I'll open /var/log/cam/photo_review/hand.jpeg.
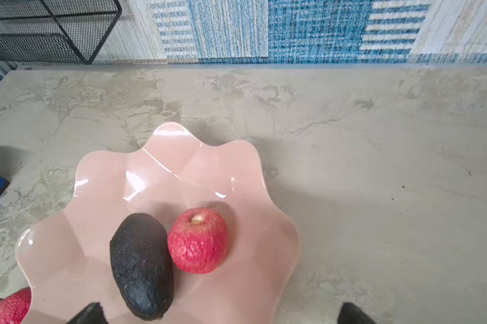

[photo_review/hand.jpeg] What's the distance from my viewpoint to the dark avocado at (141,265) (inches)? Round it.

8 inches.

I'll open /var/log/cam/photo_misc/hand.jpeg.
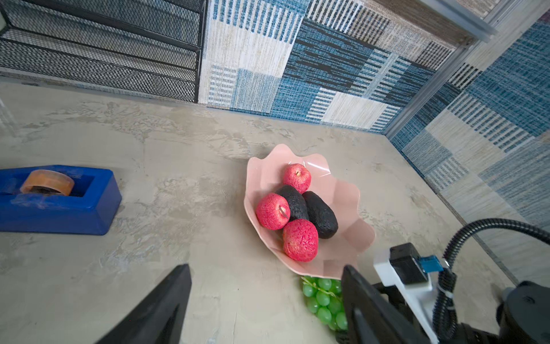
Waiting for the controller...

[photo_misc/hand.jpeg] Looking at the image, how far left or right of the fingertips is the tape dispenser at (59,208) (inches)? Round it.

Left 9 inches.

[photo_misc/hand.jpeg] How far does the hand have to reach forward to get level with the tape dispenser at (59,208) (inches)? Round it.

4 inches.

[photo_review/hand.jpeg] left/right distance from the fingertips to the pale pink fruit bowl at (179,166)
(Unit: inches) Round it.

Left 2 inches.

